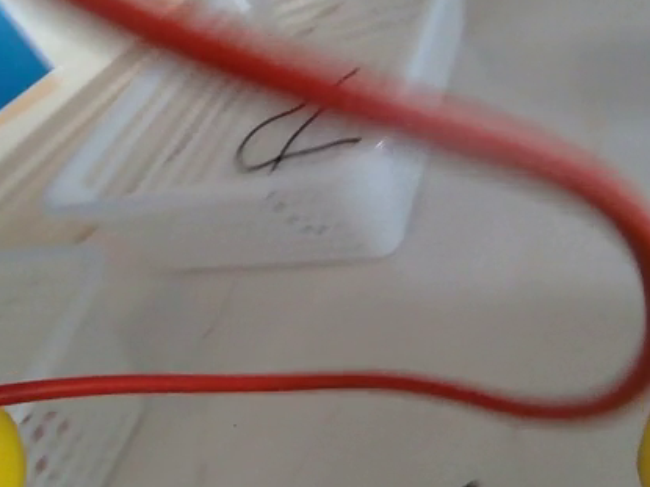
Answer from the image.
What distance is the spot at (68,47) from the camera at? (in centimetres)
The spot at (68,47) appears at a camera distance of 56.4cm.
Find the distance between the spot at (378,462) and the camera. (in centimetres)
The distance from the camera to the spot at (378,462) is 29.6cm.
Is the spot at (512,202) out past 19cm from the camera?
Yep.
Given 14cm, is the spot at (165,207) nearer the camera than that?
Nope.
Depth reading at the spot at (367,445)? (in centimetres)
From the lens, the spot at (367,445) is about 30.4cm away.
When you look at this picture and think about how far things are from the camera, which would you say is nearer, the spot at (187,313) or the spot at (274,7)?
Of the spot at (187,313) and the spot at (274,7), nearest the camera position is the spot at (187,313).
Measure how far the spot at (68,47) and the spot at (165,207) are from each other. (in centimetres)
The vector from the spot at (68,47) to the spot at (165,207) has a length of 31.9cm.
